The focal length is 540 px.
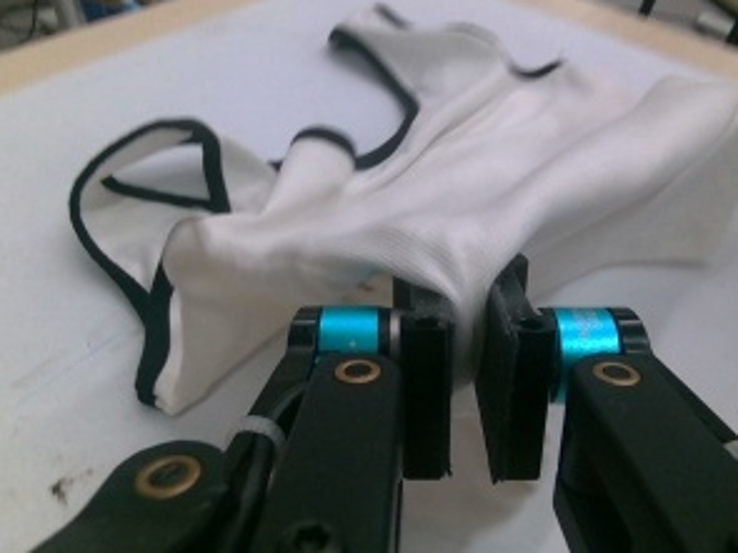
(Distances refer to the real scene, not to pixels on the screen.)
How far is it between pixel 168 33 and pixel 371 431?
427 millimetres

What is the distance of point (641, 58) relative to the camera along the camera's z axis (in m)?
0.429

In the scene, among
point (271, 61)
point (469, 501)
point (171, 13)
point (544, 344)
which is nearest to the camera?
point (544, 344)

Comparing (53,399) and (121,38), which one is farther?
(121,38)

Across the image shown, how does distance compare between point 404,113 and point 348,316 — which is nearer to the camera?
point 348,316

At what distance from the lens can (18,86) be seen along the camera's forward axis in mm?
356

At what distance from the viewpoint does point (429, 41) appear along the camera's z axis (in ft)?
1.132

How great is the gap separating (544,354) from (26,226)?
0.271 m

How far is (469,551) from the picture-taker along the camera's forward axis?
176 millimetres

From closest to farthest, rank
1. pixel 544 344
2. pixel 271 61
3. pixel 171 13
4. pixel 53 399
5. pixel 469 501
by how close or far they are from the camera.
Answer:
1. pixel 544 344
2. pixel 469 501
3. pixel 53 399
4. pixel 271 61
5. pixel 171 13

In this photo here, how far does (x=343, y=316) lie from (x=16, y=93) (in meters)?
0.354

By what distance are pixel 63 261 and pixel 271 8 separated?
0.292 meters

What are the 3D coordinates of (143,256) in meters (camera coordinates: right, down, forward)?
(-0.104, -0.009, 0.259)

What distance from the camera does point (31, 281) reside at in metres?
0.248

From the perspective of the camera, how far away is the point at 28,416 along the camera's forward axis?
20.5 centimetres

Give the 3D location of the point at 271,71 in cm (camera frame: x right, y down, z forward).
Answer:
(-6.6, -14.1, 38.1)

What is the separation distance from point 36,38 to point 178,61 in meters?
1.714

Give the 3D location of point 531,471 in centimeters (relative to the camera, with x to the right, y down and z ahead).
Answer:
(2.6, 3.1, 8.5)

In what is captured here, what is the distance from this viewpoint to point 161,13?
1.544 feet

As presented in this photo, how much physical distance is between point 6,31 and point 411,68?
192.2 centimetres

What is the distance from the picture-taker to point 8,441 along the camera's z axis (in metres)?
0.198

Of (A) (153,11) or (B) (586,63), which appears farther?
(A) (153,11)

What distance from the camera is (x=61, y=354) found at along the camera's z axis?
22.3cm
